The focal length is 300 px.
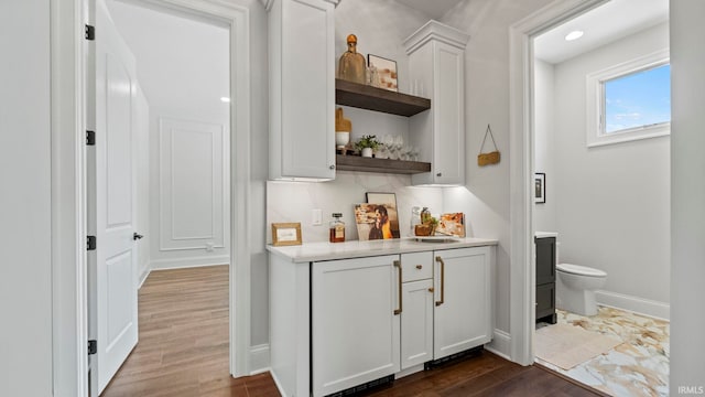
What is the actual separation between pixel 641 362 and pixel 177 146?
640cm

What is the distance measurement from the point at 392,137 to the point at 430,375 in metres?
1.76

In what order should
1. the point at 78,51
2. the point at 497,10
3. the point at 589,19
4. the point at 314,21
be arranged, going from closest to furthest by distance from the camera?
the point at 78,51 < the point at 314,21 < the point at 497,10 < the point at 589,19

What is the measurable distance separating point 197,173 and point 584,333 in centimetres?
586

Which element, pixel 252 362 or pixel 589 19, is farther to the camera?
pixel 589 19

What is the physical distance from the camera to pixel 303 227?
2.21 metres

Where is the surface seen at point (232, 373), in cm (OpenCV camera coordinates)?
(-79, 116, 198)

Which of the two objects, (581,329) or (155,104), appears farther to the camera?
(155,104)

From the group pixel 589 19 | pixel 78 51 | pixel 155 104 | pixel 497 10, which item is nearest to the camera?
pixel 78 51

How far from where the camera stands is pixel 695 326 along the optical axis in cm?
115

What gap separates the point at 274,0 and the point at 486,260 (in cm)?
237

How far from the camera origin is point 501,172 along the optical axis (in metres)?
2.27

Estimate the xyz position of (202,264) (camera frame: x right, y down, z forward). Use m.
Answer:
(-2.73, 1.19, 5.40)

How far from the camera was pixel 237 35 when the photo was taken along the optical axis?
6.51 feet

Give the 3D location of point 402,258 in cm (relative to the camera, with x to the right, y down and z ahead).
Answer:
(32, 38, 190)

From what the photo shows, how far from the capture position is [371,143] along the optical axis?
234cm

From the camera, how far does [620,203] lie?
322 centimetres

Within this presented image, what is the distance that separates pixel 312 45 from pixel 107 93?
132 centimetres

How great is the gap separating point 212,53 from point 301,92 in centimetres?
216

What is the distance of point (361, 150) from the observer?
2316 mm

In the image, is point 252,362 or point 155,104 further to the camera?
point 155,104

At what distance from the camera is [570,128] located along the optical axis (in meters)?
3.64

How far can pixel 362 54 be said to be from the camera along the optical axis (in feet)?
8.18
